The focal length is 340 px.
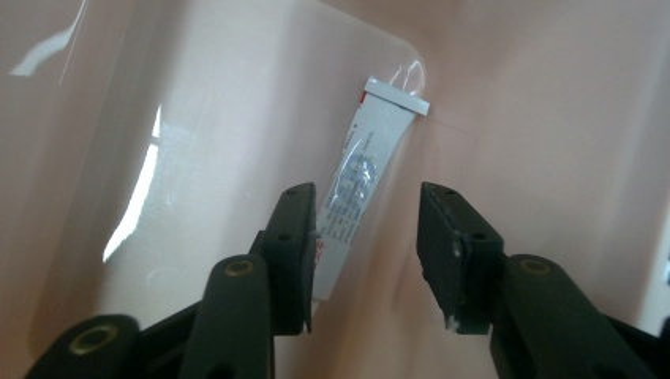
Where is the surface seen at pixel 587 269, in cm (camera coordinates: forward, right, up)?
(8.1, 6.0, -1.9)

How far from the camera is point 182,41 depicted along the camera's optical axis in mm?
155

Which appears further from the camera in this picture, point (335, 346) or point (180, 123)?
point (335, 346)

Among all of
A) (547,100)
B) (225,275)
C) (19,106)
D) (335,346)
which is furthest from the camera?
(335,346)

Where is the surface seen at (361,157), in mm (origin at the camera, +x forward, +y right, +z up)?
(171, 13, 16)

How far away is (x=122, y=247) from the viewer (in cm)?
15.6

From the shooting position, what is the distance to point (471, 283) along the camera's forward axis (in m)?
0.073

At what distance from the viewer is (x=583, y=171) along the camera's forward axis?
89mm

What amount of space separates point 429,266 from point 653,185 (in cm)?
5.2

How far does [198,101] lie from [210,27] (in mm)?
35

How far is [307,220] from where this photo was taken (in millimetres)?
85

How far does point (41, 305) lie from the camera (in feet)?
0.488

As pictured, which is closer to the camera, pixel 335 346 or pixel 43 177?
pixel 43 177

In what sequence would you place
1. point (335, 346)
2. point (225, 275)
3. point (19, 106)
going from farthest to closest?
1. point (335, 346)
2. point (19, 106)
3. point (225, 275)

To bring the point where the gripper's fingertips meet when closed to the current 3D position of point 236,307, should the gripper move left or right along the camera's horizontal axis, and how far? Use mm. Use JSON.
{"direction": "left", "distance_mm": 27}

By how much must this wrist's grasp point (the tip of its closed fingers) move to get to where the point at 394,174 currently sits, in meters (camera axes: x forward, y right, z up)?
(0.072, 0.022, 0.016)

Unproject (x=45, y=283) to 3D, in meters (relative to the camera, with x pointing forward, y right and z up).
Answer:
(0.149, -0.127, -0.041)

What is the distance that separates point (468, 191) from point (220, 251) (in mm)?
117

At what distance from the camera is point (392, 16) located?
17.2 centimetres

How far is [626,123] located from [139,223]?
0.179 m

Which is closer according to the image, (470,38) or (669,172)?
(669,172)

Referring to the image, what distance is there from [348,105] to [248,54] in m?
0.054

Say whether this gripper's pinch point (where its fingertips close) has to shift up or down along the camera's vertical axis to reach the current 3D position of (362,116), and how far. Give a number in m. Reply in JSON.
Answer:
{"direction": "up", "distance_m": 0.045}

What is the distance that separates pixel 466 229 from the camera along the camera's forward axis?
3.01 inches

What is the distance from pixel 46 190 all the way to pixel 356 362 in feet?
0.555

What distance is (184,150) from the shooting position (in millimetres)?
160

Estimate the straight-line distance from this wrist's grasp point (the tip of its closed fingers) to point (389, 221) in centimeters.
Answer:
7.6
